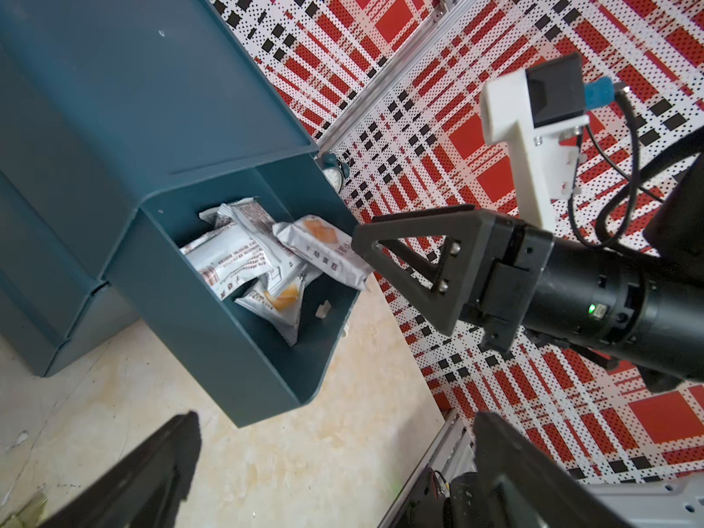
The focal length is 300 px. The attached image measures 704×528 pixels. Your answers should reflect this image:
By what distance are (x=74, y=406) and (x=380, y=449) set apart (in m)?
0.394

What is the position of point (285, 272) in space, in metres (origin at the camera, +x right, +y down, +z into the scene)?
(-0.049, 0.006, 0.217)

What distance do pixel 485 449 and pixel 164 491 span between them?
3.65 inches

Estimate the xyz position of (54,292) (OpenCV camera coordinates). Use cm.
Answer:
(-17.2, 1.6, 16.1)

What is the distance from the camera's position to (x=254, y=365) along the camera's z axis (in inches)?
5.52

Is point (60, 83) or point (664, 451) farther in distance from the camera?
point (664, 451)

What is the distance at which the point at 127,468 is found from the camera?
0.068m

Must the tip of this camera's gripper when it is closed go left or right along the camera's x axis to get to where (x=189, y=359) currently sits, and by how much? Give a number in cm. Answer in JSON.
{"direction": "left", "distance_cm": 8.2}

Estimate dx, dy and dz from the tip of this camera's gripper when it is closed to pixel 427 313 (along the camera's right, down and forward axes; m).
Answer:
(0.049, -0.023, 0.080)

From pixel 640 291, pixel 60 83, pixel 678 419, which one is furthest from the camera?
pixel 678 419

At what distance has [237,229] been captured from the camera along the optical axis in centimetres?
19.4

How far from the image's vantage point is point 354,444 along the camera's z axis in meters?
0.435

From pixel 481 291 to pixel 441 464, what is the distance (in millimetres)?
520

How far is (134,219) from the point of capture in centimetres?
12.3

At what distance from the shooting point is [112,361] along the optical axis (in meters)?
0.261

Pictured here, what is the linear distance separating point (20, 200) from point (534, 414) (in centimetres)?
80.1

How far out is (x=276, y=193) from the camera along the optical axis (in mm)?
304

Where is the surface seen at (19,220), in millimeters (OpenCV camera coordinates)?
(-175, -21, 145)

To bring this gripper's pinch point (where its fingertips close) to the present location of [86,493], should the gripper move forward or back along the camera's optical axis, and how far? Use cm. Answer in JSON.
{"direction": "back", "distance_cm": 3.4}

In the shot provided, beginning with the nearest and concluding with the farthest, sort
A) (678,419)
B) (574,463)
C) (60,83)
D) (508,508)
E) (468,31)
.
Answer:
(508,508)
(60,83)
(678,419)
(574,463)
(468,31)

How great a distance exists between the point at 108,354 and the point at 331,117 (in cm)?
74.7

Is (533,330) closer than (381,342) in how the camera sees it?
Yes

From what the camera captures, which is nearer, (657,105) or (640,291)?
(640,291)

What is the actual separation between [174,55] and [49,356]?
210 mm

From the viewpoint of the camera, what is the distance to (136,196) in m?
0.115

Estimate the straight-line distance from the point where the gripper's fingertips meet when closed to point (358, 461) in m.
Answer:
0.392

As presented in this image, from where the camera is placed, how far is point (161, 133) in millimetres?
137
